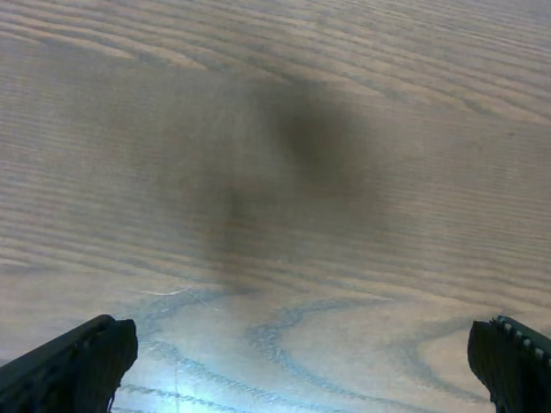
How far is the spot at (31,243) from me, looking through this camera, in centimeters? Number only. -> 28.8
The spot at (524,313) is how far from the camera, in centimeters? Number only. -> 29.6
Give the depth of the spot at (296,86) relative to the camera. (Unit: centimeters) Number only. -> 33.4
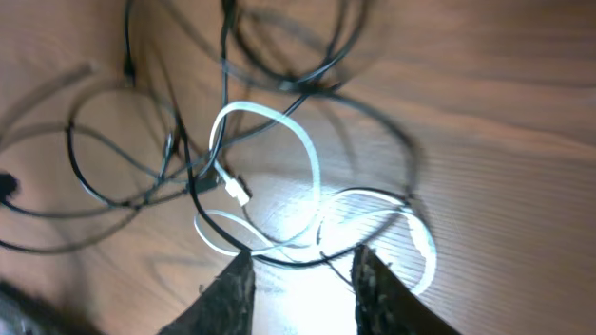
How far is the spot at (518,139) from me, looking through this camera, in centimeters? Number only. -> 21.6
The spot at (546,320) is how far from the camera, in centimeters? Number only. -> 22.8
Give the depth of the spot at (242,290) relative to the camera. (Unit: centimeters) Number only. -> 7.6
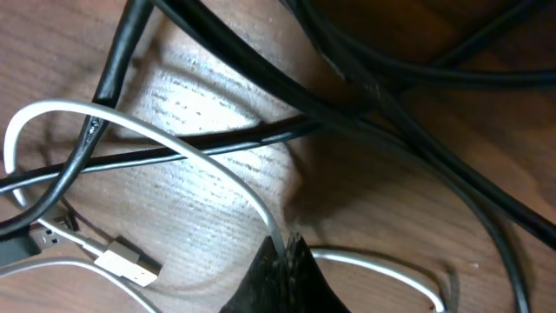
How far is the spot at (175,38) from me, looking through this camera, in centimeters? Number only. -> 7.4
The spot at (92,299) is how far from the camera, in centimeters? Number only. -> 16.2
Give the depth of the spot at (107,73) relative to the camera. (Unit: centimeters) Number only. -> 7.7
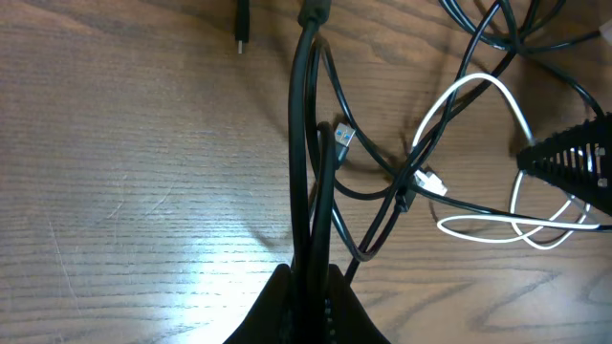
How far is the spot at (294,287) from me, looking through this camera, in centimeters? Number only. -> 8.2
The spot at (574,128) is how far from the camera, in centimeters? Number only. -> 21.0
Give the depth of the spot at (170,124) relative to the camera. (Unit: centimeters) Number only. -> 18.6
